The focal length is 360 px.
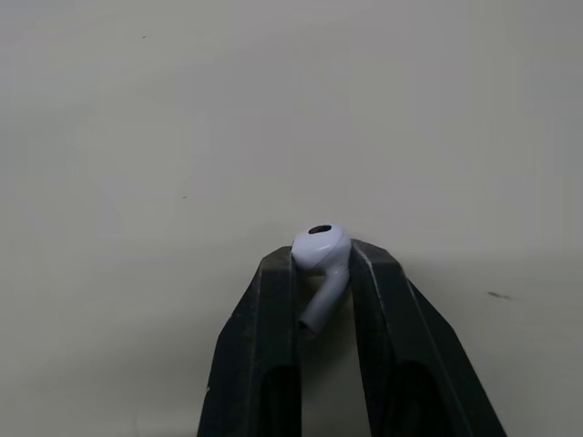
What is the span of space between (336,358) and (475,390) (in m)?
0.032

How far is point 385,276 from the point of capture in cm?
7.3

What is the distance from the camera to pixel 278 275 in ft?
0.244

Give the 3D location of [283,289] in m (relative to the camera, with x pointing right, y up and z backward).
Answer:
(-0.002, -0.014, -0.072)

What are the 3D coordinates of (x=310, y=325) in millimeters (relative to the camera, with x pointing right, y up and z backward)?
(4, -25, -84)

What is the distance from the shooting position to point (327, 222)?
108 millimetres

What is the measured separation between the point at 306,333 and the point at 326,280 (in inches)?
0.55

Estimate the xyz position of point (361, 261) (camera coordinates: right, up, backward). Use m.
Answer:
(0.015, -0.010, -0.081)

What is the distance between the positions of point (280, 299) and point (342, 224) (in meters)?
0.044

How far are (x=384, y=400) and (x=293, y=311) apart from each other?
23 mm

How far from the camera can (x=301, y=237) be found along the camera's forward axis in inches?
3.81

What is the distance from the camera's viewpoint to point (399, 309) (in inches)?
2.59

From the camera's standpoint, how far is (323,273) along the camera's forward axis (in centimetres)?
9.1

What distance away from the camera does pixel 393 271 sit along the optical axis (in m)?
0.074

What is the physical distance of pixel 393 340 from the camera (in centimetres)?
6.1

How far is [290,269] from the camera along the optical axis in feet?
0.252
